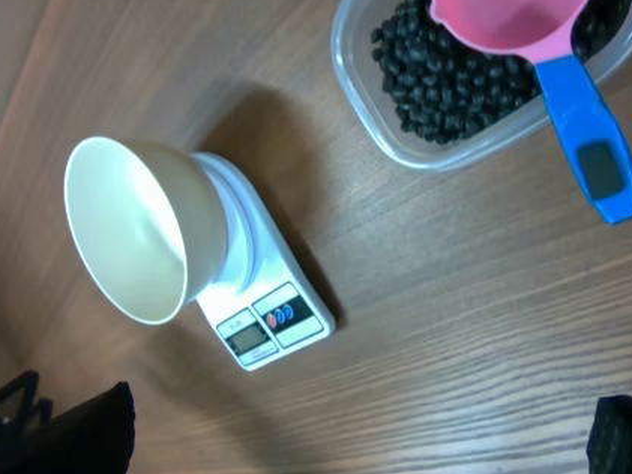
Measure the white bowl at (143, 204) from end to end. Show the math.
Physical span ≈ 16.3 cm
Opposite edges: (72, 151), (204, 284)
Span in pixels = √((204 − 72)² + (284 − 151)²) = 187 px
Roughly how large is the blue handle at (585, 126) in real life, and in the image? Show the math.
Physical span ≈ 8.1 cm
Opposite edges: (555, 61), (629, 218)
Span in pixels = √((629 − 555)² + (218 − 61)²) = 174 px
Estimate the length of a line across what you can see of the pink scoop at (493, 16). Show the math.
Physical span ≈ 6.4 cm
Opposite edges: (433, 16), (577, 16)
Span in pixels = 577 − 433 = 144 px
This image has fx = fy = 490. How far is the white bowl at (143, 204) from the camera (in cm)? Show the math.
Depth = focal length × physical span / span in pixels = 490 × 16.3 / 187 = 42.7 cm
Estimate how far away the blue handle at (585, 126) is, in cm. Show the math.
Depth = focal length × physical span / span in pixels = 490 × 8.1 / 174 = 22.8 cm
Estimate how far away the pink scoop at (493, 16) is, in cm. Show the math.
Depth = focal length × physical span / span in pixels = 490 × 6.4 / 144 = 21.8 cm
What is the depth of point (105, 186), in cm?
44.7
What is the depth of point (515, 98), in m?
0.256
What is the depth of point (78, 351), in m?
0.783
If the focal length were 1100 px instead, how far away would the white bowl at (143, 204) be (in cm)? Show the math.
Depth = focal length × physical span / span in pixels = 1100 × 16.3 / 187 = 95.9 cm
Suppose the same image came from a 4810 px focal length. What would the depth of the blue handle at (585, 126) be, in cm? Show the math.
Depth = focal length × physical span / span in pixels = 4810 × 8.1 / 174 = 223.9 cm
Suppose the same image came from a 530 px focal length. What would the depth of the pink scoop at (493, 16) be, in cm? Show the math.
Depth = focal length × physical span / span in pixels = 530 × 6.4 / 144 = 23.6 cm
